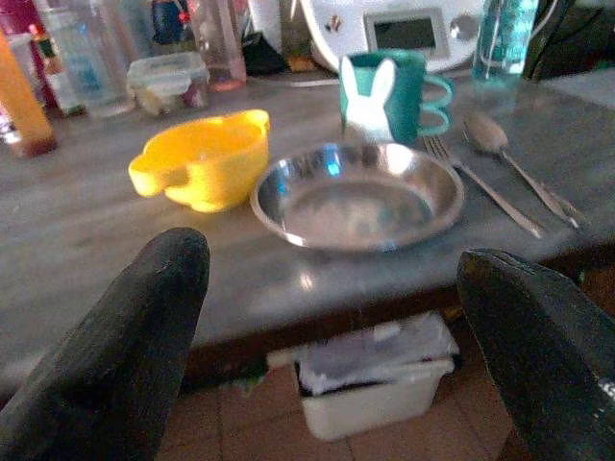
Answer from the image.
> How much distance separates the camera from pixel 67,229 in mm?
338
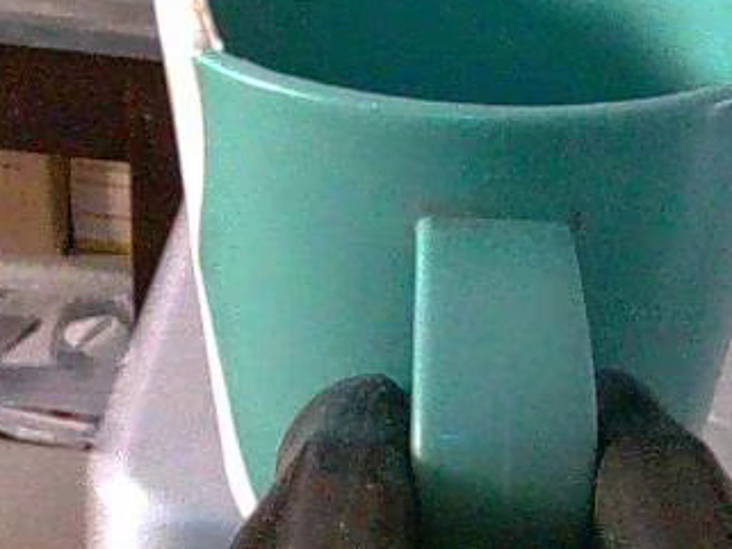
> How much distance separates the camera from pixel 386,233 in mm?
96
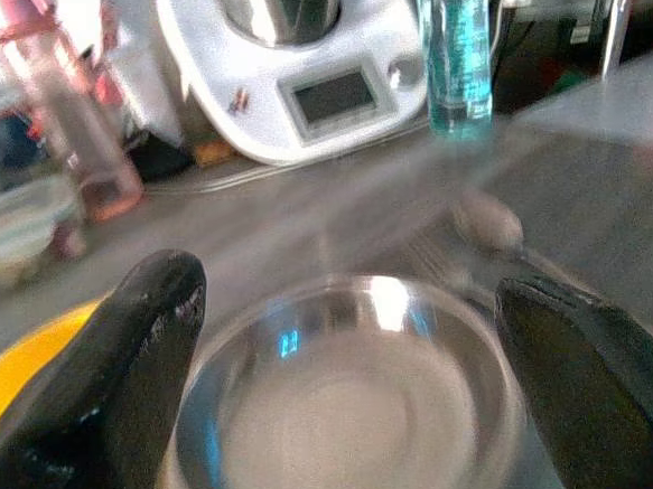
> How much distance separates the camera from pixel 221,477 in mm?
191
